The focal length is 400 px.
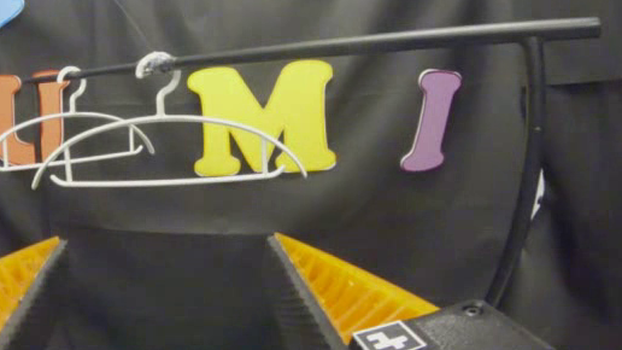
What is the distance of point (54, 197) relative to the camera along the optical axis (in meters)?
0.872

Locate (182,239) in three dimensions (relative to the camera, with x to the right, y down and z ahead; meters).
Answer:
(-0.317, 0.197, 0.948)

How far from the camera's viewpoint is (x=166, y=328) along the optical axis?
3.352 ft

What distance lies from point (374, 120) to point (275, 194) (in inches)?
12.49

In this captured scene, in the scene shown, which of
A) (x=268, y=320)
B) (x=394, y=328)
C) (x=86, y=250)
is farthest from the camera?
(x=268, y=320)

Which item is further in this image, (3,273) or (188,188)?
(188,188)

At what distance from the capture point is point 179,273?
0.972 metres

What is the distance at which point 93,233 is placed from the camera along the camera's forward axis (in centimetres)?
90.5

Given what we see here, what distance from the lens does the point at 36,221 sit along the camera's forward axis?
0.876 meters

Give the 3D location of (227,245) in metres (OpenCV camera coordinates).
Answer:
(-0.203, 0.210, 0.969)

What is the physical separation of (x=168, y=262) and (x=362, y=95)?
69.1cm

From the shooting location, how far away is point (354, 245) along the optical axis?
3.354 ft

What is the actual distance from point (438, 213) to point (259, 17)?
75.3cm

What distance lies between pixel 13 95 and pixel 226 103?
0.590 meters

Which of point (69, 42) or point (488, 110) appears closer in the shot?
point (69, 42)

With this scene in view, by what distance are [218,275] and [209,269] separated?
33mm

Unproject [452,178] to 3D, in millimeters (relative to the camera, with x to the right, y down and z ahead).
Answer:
(395, 28, 1017)

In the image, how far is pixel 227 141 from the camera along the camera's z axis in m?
0.908

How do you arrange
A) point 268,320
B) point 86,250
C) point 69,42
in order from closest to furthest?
point 69,42 < point 86,250 < point 268,320

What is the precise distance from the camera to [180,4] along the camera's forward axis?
823 millimetres

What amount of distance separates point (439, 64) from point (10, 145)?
1.182 m

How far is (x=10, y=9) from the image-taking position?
712 mm

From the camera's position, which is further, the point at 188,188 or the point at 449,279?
the point at 449,279
